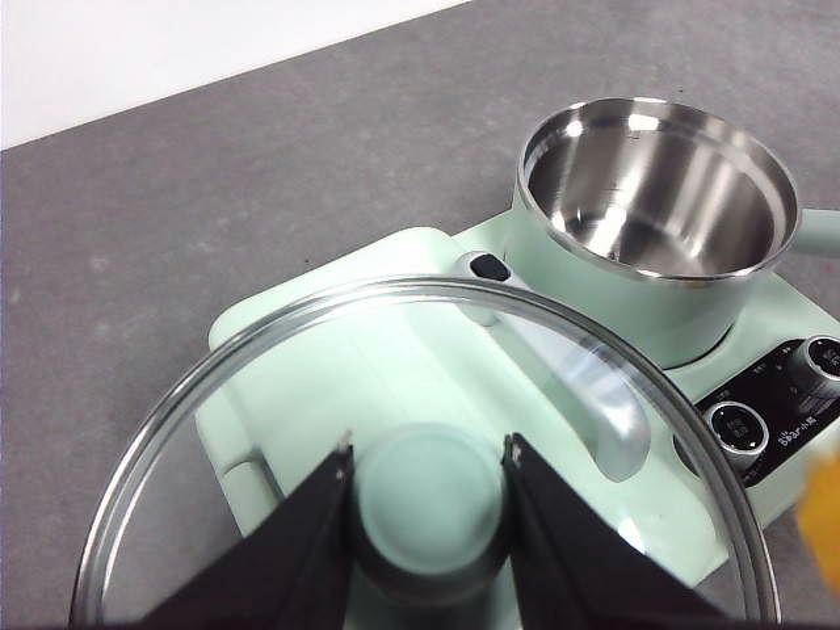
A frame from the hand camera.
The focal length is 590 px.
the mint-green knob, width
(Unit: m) Just about 0.026 m.
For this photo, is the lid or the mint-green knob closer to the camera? The mint-green knob is in front.
